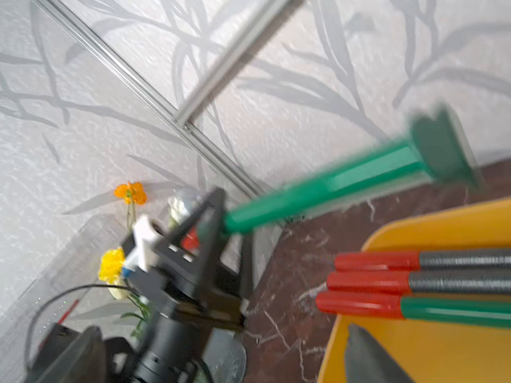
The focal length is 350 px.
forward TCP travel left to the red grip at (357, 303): 0.224 m
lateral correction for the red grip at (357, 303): Right
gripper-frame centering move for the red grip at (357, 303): Right: 0.158 m, down: 0.252 m
